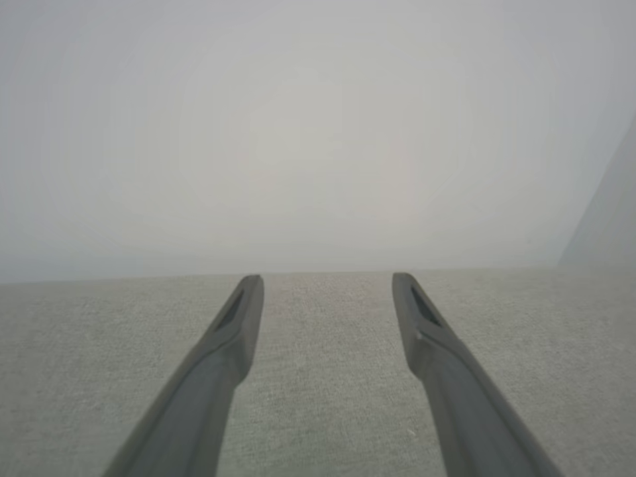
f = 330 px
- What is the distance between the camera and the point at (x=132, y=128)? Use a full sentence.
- The distance from the camera to the point at (x=132, y=128) is 36.9 cm.
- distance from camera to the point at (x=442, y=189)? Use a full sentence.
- Measured from the camera, the point at (x=442, y=189) is 50.2 cm away.
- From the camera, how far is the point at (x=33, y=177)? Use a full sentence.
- The depth of the point at (x=33, y=177) is 37.2 cm.
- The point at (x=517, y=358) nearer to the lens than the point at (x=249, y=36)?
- yep
